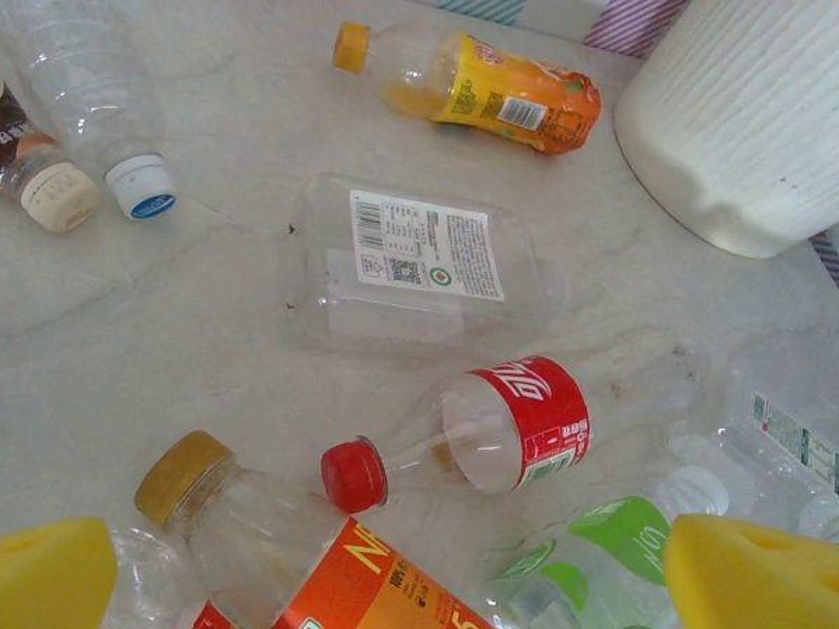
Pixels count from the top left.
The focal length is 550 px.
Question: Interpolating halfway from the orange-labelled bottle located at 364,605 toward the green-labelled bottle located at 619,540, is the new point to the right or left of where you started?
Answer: right

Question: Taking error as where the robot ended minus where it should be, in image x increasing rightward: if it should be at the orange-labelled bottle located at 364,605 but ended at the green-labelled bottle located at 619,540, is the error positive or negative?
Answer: positive

